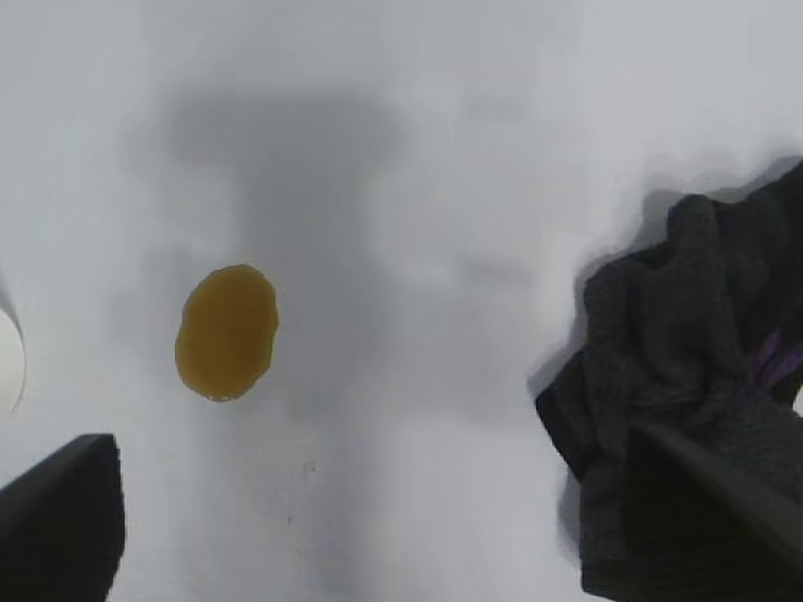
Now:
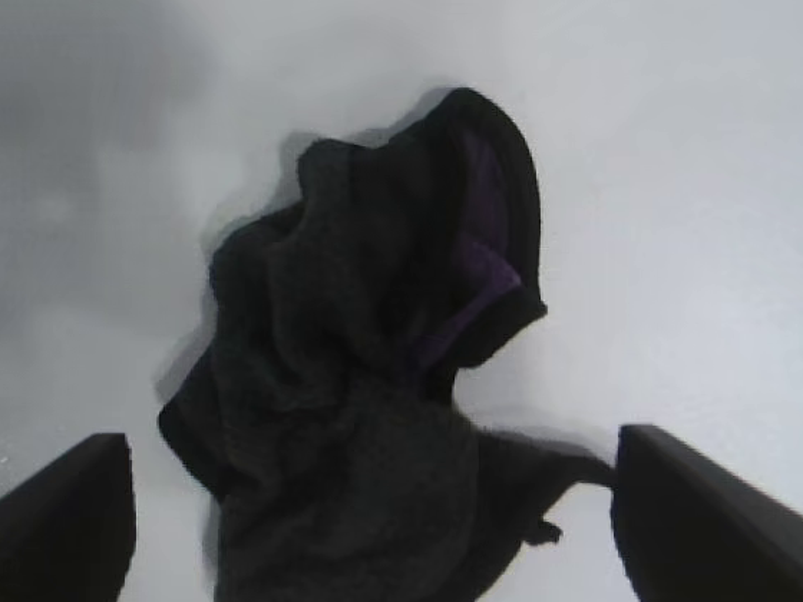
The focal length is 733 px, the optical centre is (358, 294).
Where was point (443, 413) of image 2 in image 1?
[794, 415]
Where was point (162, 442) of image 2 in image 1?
[532, 426]
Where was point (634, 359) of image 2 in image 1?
out of view
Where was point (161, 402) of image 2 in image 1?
[532, 393]
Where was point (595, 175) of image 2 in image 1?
out of view
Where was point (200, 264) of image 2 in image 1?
[571, 290]
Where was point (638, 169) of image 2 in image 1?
out of view
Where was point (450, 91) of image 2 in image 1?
[801, 159]
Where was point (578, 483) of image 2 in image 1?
out of view
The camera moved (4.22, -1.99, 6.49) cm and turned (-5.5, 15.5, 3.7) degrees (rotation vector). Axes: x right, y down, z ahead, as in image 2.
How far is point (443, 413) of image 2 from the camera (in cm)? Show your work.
In image 1: (794, 415)
Lens distortion: small
Without the rotation = (794, 415) rotated by (5.5, -15.5, -3.7) degrees = (559, 315)
Disparity in x = 559 - 443 = 116 px
Pixels from centre = 559 - 358 = 201 px
Depth = (focal length × move right - pixels from centre × move ahead) / disparity = (733 × 4.22 - 201 × 6.49) / 116 = (3093.26 - 1304.49) / 116 = 1788.77 / 116 = 15.4 cm
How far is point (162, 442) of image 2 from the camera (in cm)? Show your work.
In image 1: (532, 426)
Lens distortion: small
Without the rotation = (532, 426) rotated by (5.5, -15.5, -3.7) degrees = (335, 347)
Disparity in x = 335 - 162 = 173 px
Pixels from centre = 335 - 358 = -23 px
Depth = (focal length × move right - pixels from centre × move ahead) / disparity = (733 × 4.22 - (-23) × 6.49) / 173 = (3093.26 - (-149.27)) / 173 = 3242.53 / 173 = 18.7 cm
